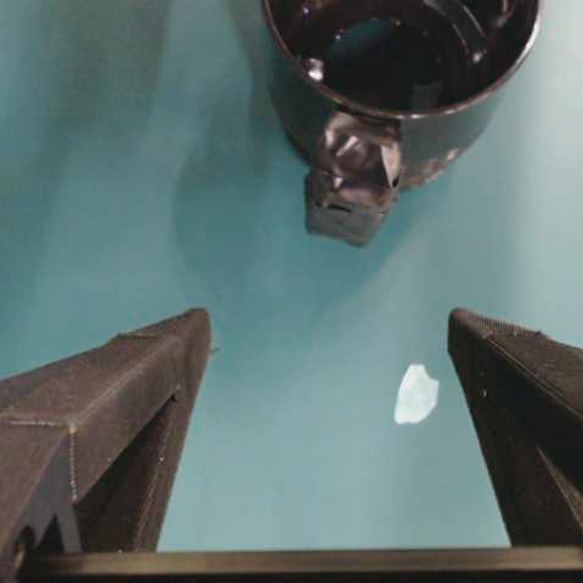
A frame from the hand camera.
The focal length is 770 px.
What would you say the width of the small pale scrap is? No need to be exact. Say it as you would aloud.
twelve millimetres

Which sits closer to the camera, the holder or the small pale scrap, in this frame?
the holder

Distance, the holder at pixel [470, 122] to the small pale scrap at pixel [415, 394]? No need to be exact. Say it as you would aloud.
eighty-four millimetres

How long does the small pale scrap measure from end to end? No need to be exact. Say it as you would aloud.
nineteen millimetres

